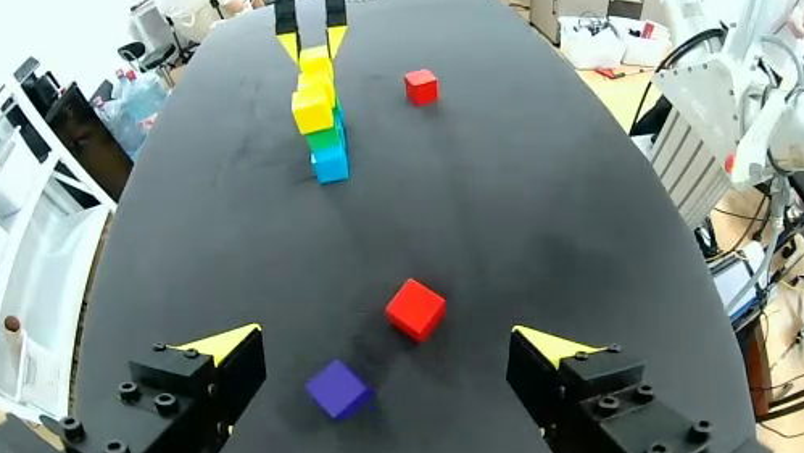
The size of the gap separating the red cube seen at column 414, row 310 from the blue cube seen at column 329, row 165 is 13.8 centimeters.
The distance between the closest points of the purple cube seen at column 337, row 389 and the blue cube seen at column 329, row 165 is 18.2 centimeters.
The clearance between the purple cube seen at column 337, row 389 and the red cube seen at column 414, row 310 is 4.4 centimeters.
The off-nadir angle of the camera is 33 deg.
